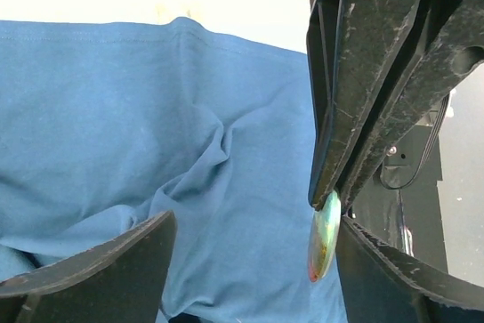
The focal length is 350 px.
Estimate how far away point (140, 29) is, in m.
0.339
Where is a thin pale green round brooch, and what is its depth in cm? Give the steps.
Pixel: (325, 228)
Endpoints: (316, 280), (331, 193)
Apparent size = sqrt((331 - 316)^2 + (280 - 193)^2) = 88 px
True size: about 3.6 cm
Depth = focal length * true size / apparent size = 350 * 3.6 / 88 = 14.3 cm
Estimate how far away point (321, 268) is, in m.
0.137
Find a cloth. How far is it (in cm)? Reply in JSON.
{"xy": [119, 123], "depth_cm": 31.8}
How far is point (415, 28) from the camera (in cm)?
9.1
